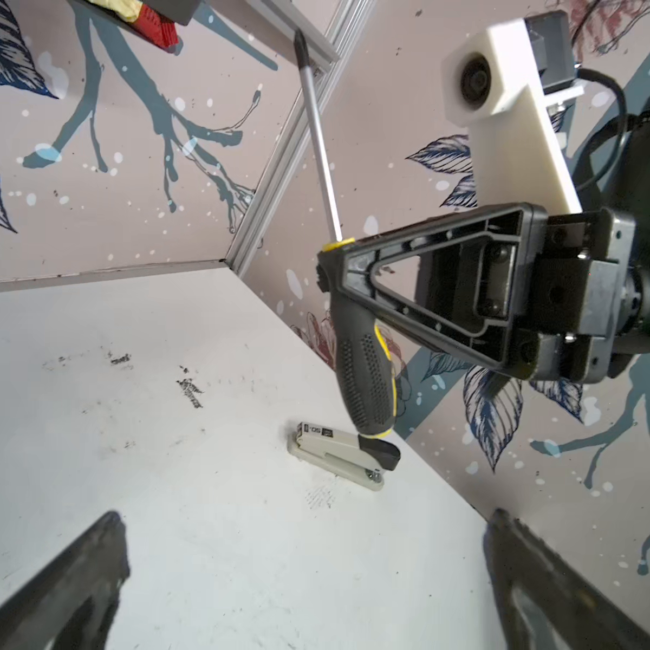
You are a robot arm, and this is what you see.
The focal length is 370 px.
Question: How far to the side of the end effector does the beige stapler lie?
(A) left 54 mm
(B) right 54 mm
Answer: (B)

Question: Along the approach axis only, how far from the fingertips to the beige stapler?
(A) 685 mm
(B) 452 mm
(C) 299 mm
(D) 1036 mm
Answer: (C)

